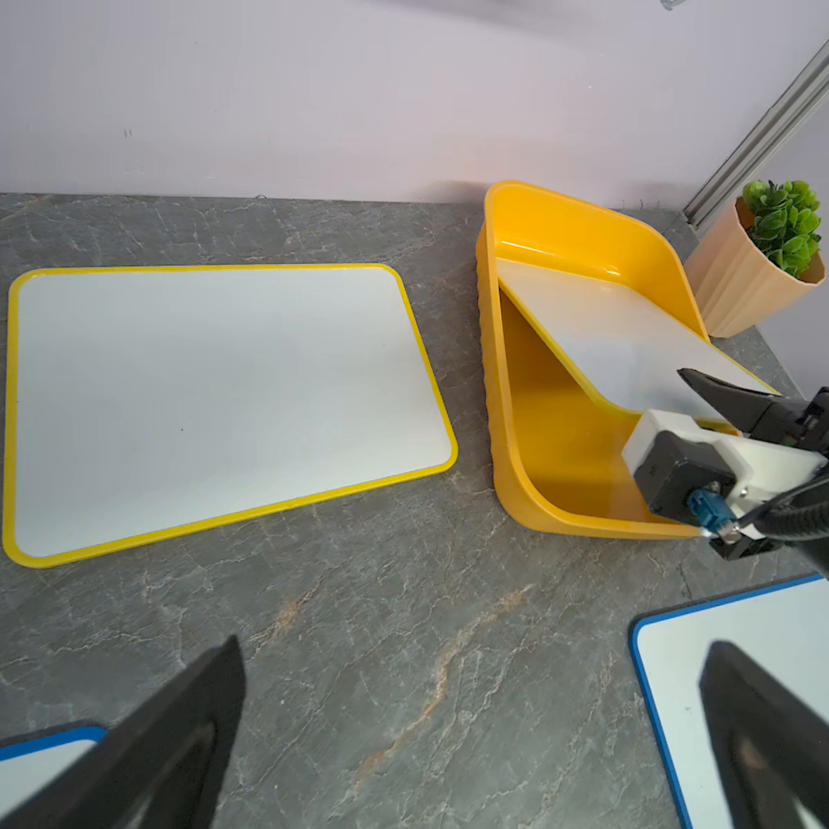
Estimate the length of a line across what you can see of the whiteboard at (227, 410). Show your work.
Physical span ≈ 20.8 cm
Edges: (225, 267), (230, 521)
Span in the image = √((230 − 225)² + (521 − 267)²) = 254 px
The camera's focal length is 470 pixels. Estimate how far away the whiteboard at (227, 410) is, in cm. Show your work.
Distance from the camera = focal length × physical span / span in the image = 470 × 20.8 / 254 = 38.5 cm
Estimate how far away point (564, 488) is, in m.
0.42
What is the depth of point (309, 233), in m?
0.46
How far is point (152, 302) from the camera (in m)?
0.37
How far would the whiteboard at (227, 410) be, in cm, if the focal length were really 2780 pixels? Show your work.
Distance from the camera = focal length × physical span / span in the image = 2780 × 20.8 / 254 = 227.7 cm
